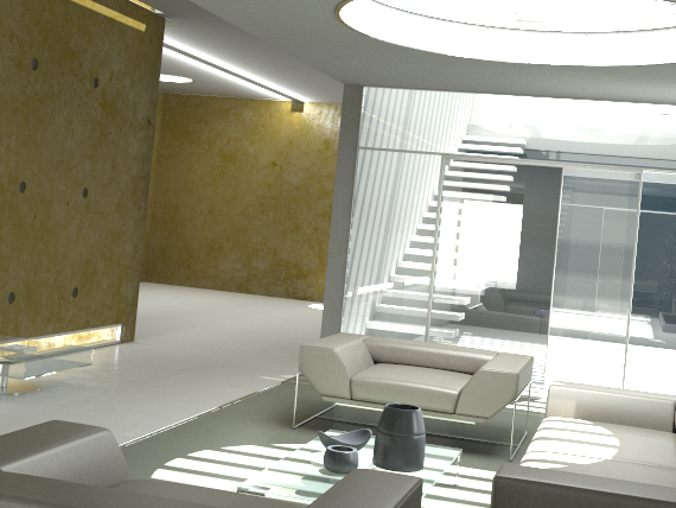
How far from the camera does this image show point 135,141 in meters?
10.3

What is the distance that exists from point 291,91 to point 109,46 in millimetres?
6798

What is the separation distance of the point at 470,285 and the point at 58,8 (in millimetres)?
4313

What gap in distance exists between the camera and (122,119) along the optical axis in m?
10.0

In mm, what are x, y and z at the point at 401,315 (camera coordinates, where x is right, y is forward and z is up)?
(587, 9763, -561)

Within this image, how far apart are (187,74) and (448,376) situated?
9144 millimetres

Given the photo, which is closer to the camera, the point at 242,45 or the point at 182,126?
the point at 242,45

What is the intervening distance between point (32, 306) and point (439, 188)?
370 cm

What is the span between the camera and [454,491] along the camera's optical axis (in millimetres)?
5887

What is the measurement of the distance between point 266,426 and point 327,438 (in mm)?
1686

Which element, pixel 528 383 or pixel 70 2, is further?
pixel 70 2

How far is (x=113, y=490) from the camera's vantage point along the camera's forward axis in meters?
3.20

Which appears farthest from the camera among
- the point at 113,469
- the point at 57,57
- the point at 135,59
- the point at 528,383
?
the point at 135,59

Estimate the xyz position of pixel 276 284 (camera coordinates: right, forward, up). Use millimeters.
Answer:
(-1019, 17652, -499)

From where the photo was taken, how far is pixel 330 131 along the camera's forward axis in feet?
57.0

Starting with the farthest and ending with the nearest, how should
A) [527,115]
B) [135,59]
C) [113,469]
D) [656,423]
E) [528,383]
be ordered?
[135,59] > [527,115] > [528,383] > [656,423] > [113,469]

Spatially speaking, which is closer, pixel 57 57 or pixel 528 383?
pixel 528 383

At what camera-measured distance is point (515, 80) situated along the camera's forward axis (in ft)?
28.0

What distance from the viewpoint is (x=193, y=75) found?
15.3 meters

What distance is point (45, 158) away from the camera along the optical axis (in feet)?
28.9

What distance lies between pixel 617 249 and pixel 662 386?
8.13ft

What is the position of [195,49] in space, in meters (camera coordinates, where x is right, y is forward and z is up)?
(-1.73, 12.65, 2.48)

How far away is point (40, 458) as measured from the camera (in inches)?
142
